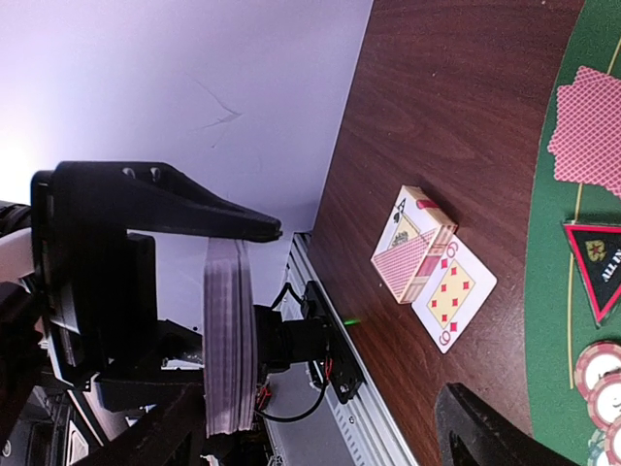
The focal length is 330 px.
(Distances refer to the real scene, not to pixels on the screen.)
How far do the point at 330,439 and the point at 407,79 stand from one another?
20.05 inches

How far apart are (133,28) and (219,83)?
15.6 centimetres

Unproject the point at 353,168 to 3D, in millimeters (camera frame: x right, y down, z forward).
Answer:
(50, -82, 425)

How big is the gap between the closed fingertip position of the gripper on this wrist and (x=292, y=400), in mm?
597

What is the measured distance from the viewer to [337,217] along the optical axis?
46.5 centimetres

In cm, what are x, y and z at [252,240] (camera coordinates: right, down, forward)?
(-2.2, 0.3, 11.7)

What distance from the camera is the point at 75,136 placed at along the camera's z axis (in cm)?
40.4

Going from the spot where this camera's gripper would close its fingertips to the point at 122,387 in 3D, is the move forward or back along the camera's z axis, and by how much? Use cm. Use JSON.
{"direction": "forward", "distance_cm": 2.2}

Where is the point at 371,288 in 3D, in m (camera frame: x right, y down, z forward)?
(0.065, 0.068, 0.378)

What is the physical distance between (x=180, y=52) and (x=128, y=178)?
390 mm

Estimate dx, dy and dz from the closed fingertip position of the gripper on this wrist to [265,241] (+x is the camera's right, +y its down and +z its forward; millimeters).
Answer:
(-20, -51, 27)

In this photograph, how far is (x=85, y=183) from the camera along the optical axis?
0.098 metres

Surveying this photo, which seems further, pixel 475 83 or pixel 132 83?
pixel 132 83

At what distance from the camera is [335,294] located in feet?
1.518

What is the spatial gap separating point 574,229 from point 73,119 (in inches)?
23.50

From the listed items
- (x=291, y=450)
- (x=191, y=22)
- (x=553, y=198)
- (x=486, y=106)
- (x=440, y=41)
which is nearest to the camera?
(x=553, y=198)

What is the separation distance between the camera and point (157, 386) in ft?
0.385

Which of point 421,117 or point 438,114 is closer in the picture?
point 438,114

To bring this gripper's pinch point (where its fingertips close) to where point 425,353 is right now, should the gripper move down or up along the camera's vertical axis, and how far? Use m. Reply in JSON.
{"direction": "down", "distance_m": 0.061}

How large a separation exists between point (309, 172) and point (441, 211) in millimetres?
315

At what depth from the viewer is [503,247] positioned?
0.213m

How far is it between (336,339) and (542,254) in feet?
1.015

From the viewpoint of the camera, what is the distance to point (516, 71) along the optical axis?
19.4cm

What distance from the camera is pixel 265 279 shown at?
2.192 ft

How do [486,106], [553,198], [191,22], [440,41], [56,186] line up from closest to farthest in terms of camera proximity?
[56,186] → [553,198] → [486,106] → [440,41] → [191,22]

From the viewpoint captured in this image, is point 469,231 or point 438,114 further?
point 438,114

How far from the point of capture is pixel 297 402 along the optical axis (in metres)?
0.591
